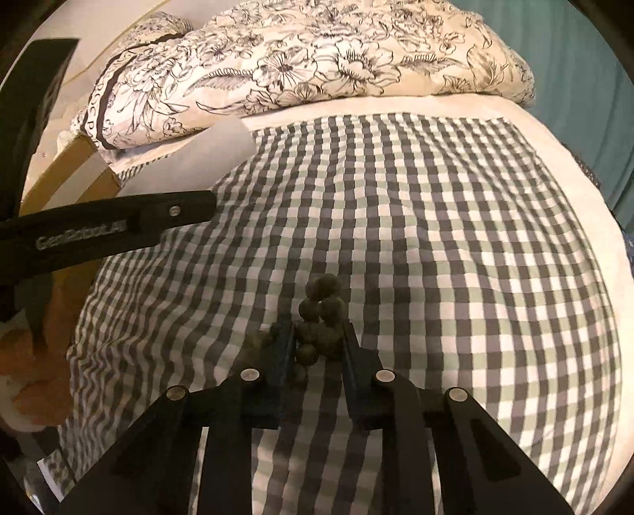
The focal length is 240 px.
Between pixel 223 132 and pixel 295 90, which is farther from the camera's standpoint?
pixel 295 90

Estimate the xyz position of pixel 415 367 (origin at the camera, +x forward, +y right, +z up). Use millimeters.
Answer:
(118, 54, -55)

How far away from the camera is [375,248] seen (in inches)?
6.57

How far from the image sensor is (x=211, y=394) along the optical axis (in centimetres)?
6.4

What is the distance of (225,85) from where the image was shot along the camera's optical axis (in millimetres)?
306

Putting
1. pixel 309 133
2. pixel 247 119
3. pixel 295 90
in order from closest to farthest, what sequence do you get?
1. pixel 309 133
2. pixel 295 90
3. pixel 247 119

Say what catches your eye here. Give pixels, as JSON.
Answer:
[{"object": "dark beads", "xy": [321, 321]}]

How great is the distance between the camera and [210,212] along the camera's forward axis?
12.9 centimetres

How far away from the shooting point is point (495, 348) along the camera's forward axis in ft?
0.356

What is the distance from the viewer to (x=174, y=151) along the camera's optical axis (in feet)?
1.193

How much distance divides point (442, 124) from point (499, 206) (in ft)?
0.456

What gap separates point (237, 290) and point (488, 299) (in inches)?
6.73

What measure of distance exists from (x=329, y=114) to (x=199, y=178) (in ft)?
0.874

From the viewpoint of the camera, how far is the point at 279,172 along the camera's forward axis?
0.774ft

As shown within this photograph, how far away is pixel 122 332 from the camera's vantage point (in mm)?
163

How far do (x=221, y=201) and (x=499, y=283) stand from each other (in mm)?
257

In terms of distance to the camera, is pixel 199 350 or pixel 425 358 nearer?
pixel 425 358

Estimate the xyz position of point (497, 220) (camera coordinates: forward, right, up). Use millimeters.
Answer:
(150, 140, 36)
